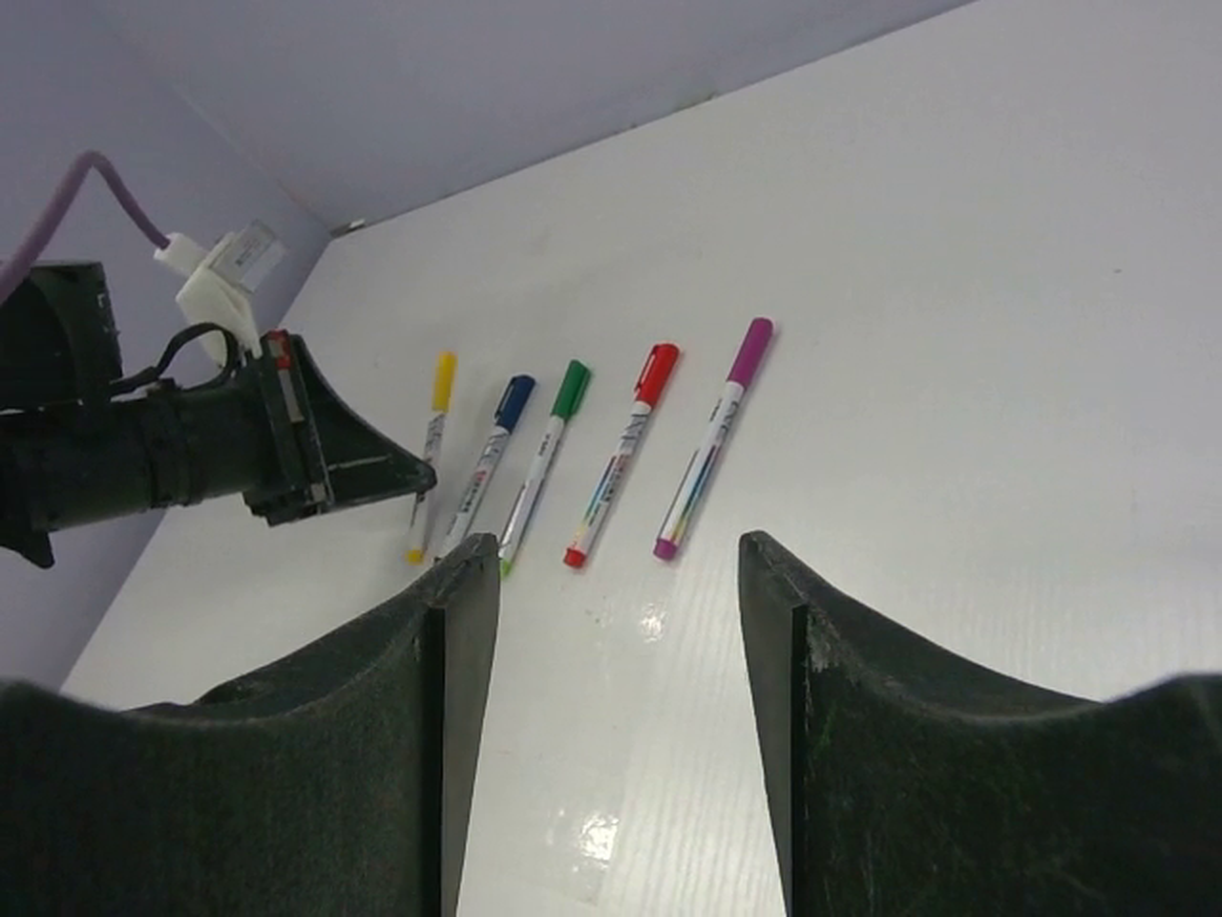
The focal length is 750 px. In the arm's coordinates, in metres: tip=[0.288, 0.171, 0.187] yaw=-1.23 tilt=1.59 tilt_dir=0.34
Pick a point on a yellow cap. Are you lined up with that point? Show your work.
Yellow cap: pixel (447, 362)
Where the gripper would land if it went straight down: (882, 778)
Gap right in the image ≈ -0.246 m
Gap up in the image ≈ 0.335 m
Image right, in the arm's axes = (cos(yaw), sin(yaw)) = (cos(-1.23), sin(-1.23)) = (0.334, -0.942)
Image up, in the arm's axes = (-sin(yaw), cos(yaw)) = (0.942, 0.334)
Move = gap right × image right + gap up × image up = -0.246 × (0.334, -0.942) + 0.335 × (0.942, 0.334) = (0.233, 0.344) m
New position = tip + move = (0.288, 0.171) + (0.233, 0.344) = (0.521, 0.515) m
Length of the move = √(0.233² + 0.344²) = 0.415 m
Lined up (within 0.02 m)? 0.415 ≥ 0.02, so no
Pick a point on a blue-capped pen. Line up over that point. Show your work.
Blue-capped pen: pixel (520, 386)
Where the gripper would land if it went straight down: (882, 778)
Gap right in the image ≈ -0.172 m
Gap up in the image ≈ 0.270 m
Image right, in the arm's axes = (cos(yaw), sin(yaw)) = (cos(-1.23), sin(-1.23)) = (0.334, -0.942)
Image up, in the arm's axes = (-sin(yaw), cos(yaw)) = (0.942, 0.334)
Move = gap right × image right + gap up × image up = -0.172 × (0.334, -0.942) + 0.270 × (0.942, 0.334) = (0.197, 0.252) m
New position = tip + move = (0.288, 0.171) + (0.197, 0.252) = (0.485, 0.423) m
Length of the move = √(0.197² + 0.252²) = 0.320 m
Lined up before moving (within 0.02 m)? 0.320 ≥ 0.02, so no
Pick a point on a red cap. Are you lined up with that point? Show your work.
Red cap: pixel (663, 354)
Where the gripper would land if it went straight down: (882, 778)
Gap right in the image ≈ -0.068 m
Gap up in the image ≈ 0.240 m
Image right, in the arm's axes = (cos(yaw), sin(yaw)) = (cos(-1.23), sin(-1.23)) = (0.334, -0.942)
Image up, in the arm's axes = (-sin(yaw), cos(yaw)) = (0.942, 0.334)
Move = gap right × image right + gap up × image up = -0.068 × (0.334, -0.942) + 0.240 × (0.942, 0.334) = (0.203, 0.144) m
New position = tip + move = (0.288, 0.171) + (0.203, 0.144) = (0.491, 0.315) m
Length of the move = √(0.203² + 0.144²) = 0.249 m
Lined up (within 0.02 m)? 0.249 ≥ 0.02, so no
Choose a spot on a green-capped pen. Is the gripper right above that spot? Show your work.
Green-capped pen: pixel (575, 383)
Where the gripper would land if it went straight down: (882, 778)
Gap right in the image ≈ -0.128 m
Gap up in the image ≈ 0.251 m
Image right, in the arm's axes = (cos(yaw), sin(yaw)) = (cos(-1.23), sin(-1.23)) = (0.334, -0.942)
Image up, in the arm's axes = (-sin(yaw), cos(yaw)) = (0.942, 0.334)
Move = gap right × image right + gap up × image up = -0.128 × (0.334, -0.942) + 0.251 × (0.942, 0.334) = (0.194, 0.204) m
New position = tip + move = (0.288, 0.171) + (0.194, 0.204) = (0.482, 0.375) m
Length of the move = √(0.194² + 0.204²) = 0.282 m
Lined up (within 0.02 m)? 0.282 ≥ 0.02, so no
